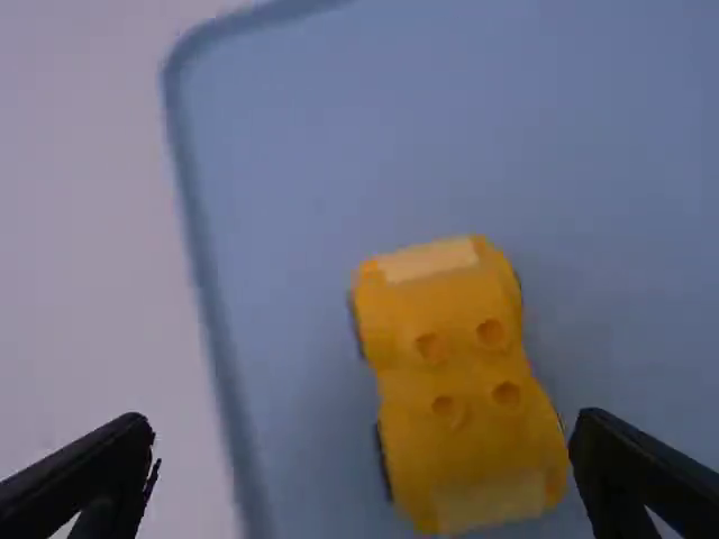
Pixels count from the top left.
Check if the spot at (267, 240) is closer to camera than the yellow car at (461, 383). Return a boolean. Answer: False
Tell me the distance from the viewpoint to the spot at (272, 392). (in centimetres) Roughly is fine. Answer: ~18 cm
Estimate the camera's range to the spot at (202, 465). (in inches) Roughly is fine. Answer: ~7 in
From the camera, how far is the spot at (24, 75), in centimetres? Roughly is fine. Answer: ~25 cm
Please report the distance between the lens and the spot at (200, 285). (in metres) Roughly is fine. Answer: ~0.20 m
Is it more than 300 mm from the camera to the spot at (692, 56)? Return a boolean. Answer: False
